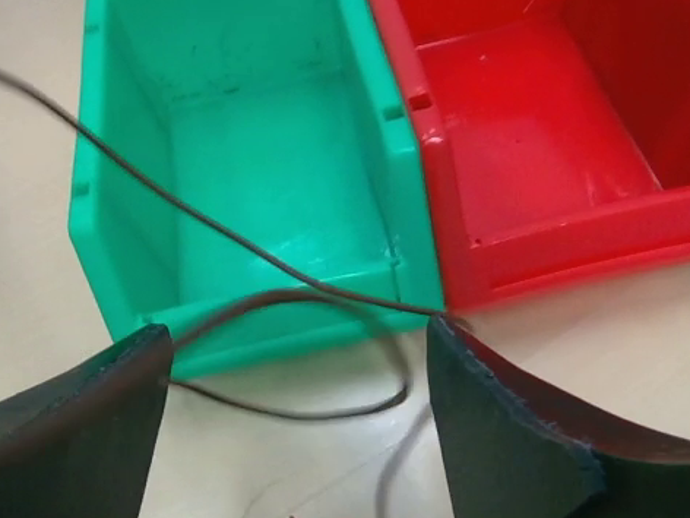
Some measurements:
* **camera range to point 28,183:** 31 cm.
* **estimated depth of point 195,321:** 21 cm.
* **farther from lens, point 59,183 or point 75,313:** Point 59,183.
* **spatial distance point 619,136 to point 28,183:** 31 cm.
